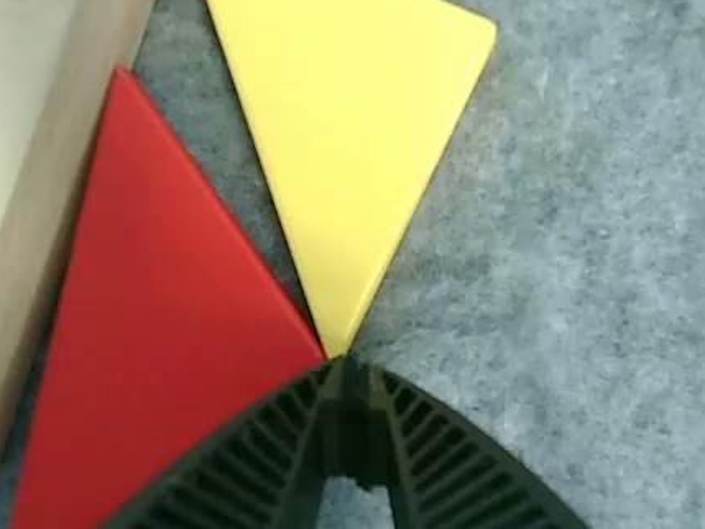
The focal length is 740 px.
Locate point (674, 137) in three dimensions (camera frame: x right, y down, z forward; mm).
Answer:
(61, -24, 135)

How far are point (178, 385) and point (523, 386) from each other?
0.060 meters

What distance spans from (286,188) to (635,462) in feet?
0.259

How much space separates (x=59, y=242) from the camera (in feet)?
0.452

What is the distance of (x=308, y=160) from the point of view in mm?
133

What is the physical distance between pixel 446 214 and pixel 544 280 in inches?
0.86

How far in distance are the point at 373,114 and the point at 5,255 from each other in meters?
0.069

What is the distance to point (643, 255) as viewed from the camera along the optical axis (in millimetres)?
133

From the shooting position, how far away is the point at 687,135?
0.443 ft

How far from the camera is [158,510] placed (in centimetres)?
9.0

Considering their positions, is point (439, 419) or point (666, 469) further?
point (666, 469)

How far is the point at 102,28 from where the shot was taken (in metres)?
0.141

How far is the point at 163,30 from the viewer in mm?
147

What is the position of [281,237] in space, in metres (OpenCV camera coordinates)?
(-0.013, -0.005, 0.140)

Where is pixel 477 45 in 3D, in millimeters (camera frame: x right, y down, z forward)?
(23, -40, 131)

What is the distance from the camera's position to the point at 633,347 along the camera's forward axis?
0.132m

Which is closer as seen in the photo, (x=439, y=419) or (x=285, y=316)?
(x=439, y=419)

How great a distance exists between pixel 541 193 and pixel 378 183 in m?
0.031

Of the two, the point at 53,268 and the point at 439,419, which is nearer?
the point at 439,419

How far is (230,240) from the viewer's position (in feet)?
0.433
